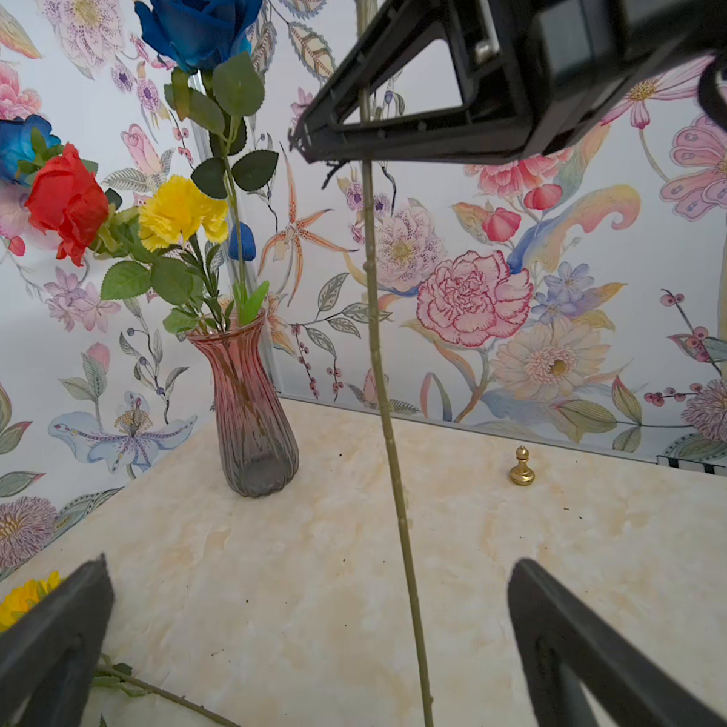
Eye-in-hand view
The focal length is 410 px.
Operator: In the camera's image, would moving the gold pawn straight to the right head it toward the pink vase?
Robot: No
Operator: If you traced a finger across the picture starting from its left side, would it hit the gold pawn after the pink vase?
Robot: Yes
Operator: If a tool sits on the left side of the ruffled yellow flower at 180,210 in the camera's view and pushes it sideways, will the ruffled yellow flower at 180,210 move away from the gripper?
Robot: No
Operator: Would the centre of the photo get closer to the ruffled yellow flower at 180,210 if the ruffled yellow flower at 180,210 were nudged slightly rightward?
Robot: Yes
Operator: With pixel rows counted downward from the top edge, which has the smaller row number, the ruffled yellow flower at 180,210 or the gold pawn?
Robot: The ruffled yellow flower
